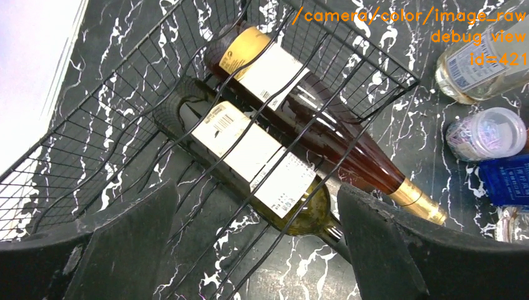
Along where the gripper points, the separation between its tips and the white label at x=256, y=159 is 8.1 cm.
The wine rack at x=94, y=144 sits 29.0 cm from the gripper's fingertips.
